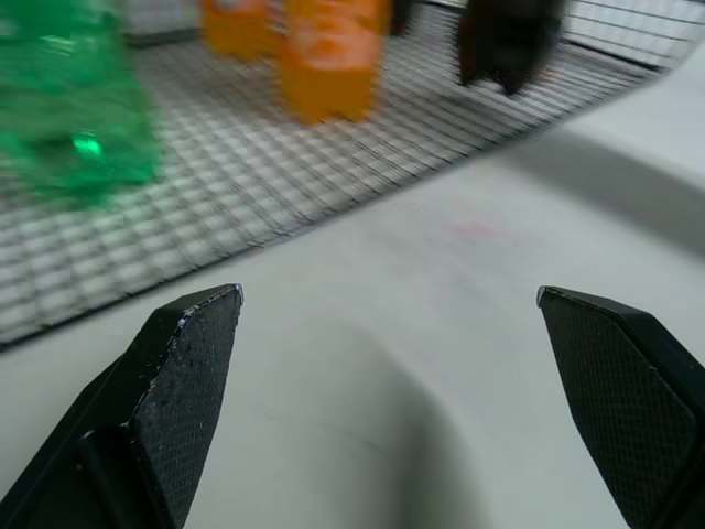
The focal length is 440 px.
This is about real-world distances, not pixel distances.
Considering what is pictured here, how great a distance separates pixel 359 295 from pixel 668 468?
4.14 inches

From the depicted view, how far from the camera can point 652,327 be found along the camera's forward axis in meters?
0.070

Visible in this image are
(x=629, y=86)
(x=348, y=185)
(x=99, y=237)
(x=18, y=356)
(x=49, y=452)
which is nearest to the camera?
(x=49, y=452)

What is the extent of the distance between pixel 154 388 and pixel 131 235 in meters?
0.135

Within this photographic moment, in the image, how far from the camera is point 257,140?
0.239m

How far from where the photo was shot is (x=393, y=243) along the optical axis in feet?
0.583

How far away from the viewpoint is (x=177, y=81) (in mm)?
292

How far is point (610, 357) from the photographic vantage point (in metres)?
0.074

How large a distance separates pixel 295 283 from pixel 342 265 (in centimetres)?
2.0

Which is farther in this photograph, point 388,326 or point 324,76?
point 324,76

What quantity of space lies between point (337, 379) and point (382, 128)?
0.171 meters

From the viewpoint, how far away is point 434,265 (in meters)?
0.168

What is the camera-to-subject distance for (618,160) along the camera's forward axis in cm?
23.8

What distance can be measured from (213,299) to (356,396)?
0.058 meters

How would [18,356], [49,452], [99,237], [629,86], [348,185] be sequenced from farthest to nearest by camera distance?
1. [629,86]
2. [348,185]
3. [99,237]
4. [18,356]
5. [49,452]

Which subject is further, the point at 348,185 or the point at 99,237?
the point at 348,185

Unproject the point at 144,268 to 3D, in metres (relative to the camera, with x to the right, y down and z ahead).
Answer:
(-0.079, 0.001, 0.164)

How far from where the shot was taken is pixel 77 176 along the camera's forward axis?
0.180 m

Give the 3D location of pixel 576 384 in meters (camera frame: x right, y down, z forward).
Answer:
(0.045, 0.024, 0.087)

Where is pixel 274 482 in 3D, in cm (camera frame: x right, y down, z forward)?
(-1.9, 5.3, 10.6)

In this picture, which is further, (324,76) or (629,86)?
(629,86)

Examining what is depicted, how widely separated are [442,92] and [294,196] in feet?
0.512

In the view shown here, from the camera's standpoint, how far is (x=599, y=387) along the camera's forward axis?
0.254 ft
